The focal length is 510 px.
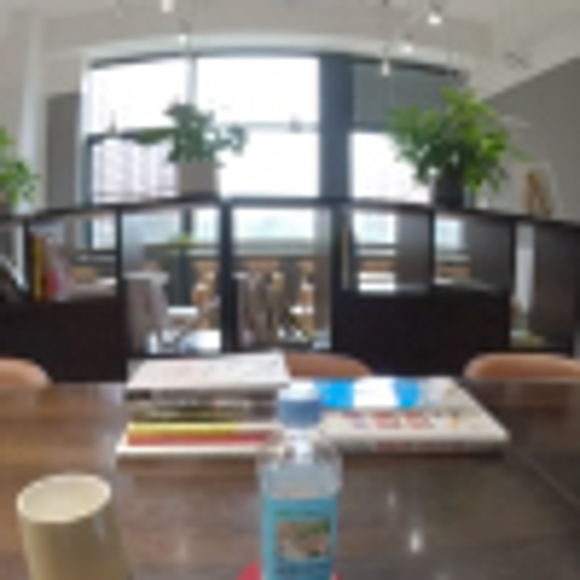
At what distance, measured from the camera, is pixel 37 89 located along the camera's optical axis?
5.47m

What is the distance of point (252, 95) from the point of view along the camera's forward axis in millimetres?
6156

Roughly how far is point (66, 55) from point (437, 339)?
5.93 metres

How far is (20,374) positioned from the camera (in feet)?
3.29

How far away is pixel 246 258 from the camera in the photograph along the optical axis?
644.7cm

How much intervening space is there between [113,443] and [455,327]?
152.0 cm

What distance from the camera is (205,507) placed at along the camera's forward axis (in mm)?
499

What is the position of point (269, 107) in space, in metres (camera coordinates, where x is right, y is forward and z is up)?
(-0.237, 6.191, 2.363)

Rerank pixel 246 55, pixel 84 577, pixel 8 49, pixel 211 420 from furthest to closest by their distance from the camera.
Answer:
1. pixel 246 55
2. pixel 8 49
3. pixel 211 420
4. pixel 84 577

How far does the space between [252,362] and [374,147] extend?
5980 millimetres

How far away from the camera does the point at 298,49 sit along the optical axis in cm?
610.6

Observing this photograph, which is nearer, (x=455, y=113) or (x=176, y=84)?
(x=455, y=113)

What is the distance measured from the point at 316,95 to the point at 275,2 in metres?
1.37

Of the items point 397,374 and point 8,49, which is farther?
point 8,49

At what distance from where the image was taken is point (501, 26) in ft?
17.44

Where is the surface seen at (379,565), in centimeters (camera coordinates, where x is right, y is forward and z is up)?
(8.2, 39.5, -23.8)

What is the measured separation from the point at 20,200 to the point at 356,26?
200.29 inches

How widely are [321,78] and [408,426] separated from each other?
247.17 inches

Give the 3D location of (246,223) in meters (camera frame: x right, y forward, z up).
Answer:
(-0.542, 6.437, 0.869)

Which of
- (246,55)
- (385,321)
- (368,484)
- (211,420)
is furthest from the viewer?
(246,55)

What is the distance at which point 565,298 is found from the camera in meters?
2.08

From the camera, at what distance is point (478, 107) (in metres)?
1.85
